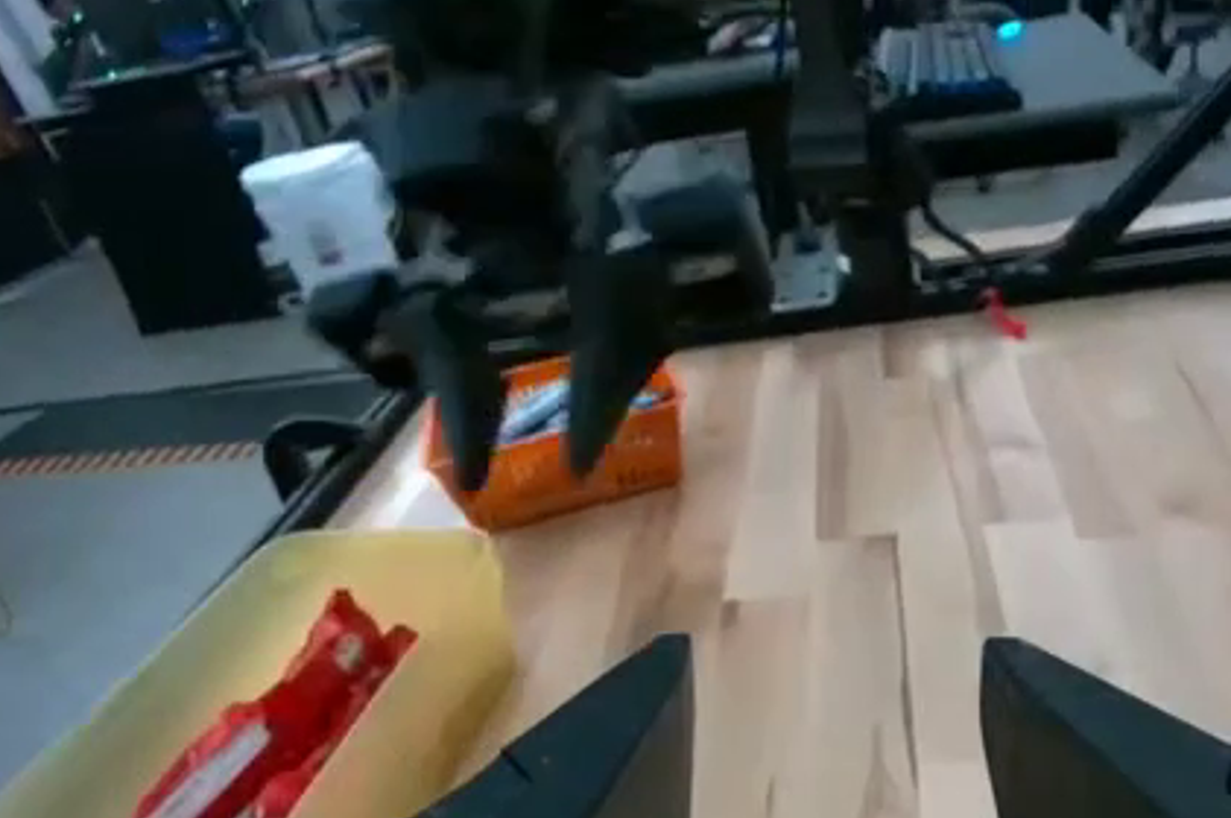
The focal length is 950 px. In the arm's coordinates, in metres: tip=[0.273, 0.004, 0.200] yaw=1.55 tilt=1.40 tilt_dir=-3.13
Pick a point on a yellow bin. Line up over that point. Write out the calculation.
Yellow bin: at (425, 579)
Spot straight below the gripper: below the picture
Gap right in the picture ≈ -0.195 m
Gap up in the picture ≈ 0.286 m
Picture right, in the arm's axes = (cos(yaw), sin(yaw)) = (cos(1.55), sin(1.55)) = (0.021, 1.000)
Picture up, in the arm's axes = (-sin(yaw), cos(yaw)) = (-1.000, 0.021)
Move = gap right * picture right + gap up * picture up = -0.195 * (0.021, 1.000) + 0.286 * (-1.000, 0.021) = (-0.290, -0.189) m
Goal = tip + move = (0.273, 0.004) + (-0.290, -0.189) = (-0.017, -0.185) m
Length of the move = sqrt((-0.290)^2 + (-0.189)^2) = 0.346 m
Lined up already (within 0.02 m)? 0.346 >= 0.02, so no
